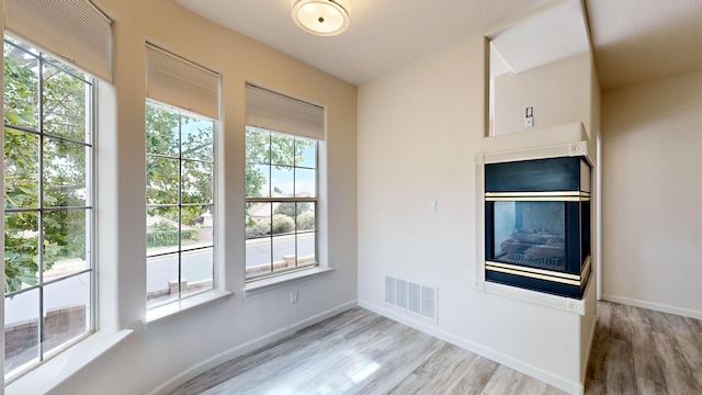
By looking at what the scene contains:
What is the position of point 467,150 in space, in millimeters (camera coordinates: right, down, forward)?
(1105, -441, 2533)

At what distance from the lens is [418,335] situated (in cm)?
278

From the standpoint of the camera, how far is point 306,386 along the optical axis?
2.01 metres

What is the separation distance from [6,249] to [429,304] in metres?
3.02

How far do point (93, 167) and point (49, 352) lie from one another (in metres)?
1.05

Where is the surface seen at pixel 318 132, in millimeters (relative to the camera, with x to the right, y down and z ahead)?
(-374, -754, 3094)

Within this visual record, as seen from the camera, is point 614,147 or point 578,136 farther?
point 614,147

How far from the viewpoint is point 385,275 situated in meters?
3.24

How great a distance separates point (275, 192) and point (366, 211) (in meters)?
1.22

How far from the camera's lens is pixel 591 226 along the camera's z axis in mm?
2607

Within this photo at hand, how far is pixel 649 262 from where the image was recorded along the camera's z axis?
3430 millimetres

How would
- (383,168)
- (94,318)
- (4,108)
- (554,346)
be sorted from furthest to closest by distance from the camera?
1. (383,168)
2. (554,346)
3. (94,318)
4. (4,108)

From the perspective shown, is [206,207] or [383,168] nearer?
[206,207]

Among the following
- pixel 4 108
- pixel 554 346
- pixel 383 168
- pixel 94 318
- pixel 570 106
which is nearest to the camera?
pixel 4 108

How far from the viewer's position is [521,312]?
2.18 m

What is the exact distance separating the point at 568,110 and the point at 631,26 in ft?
2.53

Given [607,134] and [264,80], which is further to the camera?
[607,134]

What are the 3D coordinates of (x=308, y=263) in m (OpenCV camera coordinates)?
(-0.49, 0.77, 3.11)

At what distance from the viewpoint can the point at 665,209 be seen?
131 inches

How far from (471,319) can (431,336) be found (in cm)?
48

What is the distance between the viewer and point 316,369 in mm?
2221

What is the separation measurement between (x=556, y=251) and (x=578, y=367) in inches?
31.9

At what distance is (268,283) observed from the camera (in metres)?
2.59
